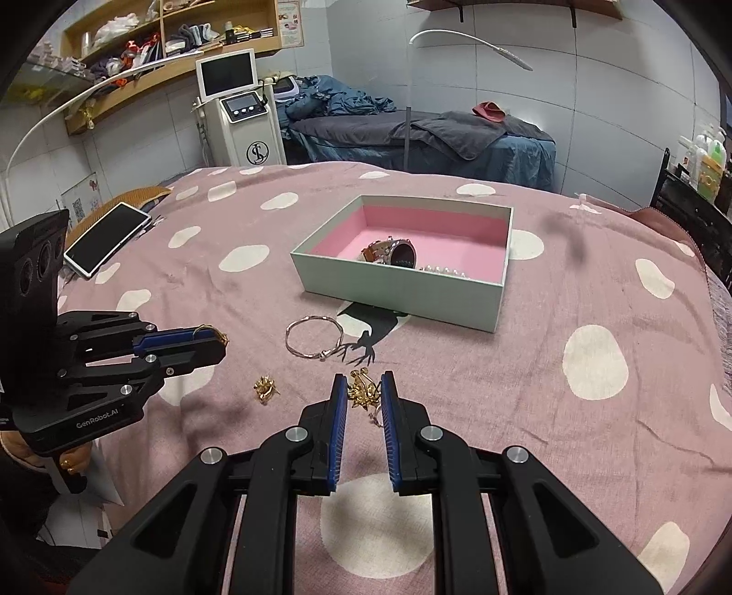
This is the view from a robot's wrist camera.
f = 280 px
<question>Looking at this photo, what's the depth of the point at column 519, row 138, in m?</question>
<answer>0.735 m.</answer>
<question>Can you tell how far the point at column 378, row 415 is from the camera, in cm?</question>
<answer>17.8 cm.</answer>
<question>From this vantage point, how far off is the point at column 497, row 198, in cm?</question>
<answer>39.0 cm.</answer>
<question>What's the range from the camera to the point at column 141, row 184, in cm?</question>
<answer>129.6 cm.</answer>
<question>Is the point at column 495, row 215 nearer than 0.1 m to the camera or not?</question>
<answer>No.</answer>
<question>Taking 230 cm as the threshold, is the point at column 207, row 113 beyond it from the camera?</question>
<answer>No.</answer>
